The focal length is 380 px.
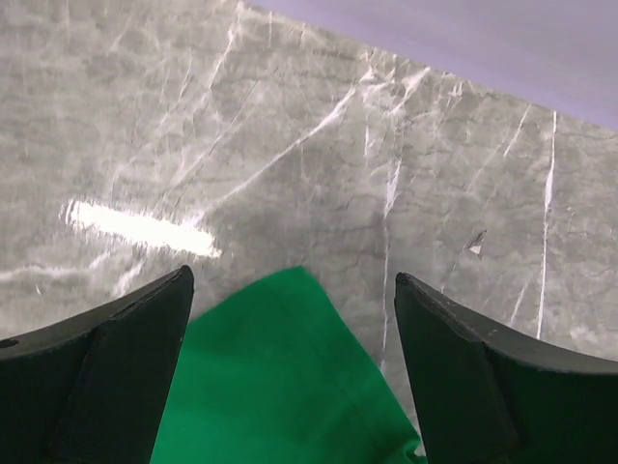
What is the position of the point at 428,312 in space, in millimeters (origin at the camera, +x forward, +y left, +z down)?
(108, -34, 22)

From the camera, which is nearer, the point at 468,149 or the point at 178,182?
the point at 178,182

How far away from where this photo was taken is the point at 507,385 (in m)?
0.065

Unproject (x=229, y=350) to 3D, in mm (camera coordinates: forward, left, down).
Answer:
(190, 39, 58)

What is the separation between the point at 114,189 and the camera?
0.183m

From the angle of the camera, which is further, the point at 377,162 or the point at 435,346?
the point at 377,162

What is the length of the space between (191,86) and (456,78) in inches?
5.76

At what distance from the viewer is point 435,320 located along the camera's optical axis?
0.101 m

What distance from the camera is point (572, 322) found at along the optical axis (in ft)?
0.739

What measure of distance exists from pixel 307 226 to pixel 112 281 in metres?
0.100

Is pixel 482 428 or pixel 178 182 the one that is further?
pixel 178 182

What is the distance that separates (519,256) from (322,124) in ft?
0.454

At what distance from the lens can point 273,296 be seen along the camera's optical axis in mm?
195

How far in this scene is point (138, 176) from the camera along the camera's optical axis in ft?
0.607

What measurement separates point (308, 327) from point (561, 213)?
0.166 m

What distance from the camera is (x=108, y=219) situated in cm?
18.2

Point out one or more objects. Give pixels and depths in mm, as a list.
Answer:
- table (291,144): 198 mm
- green shirt (275,386): 194 mm

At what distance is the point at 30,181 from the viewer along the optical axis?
17.7 centimetres
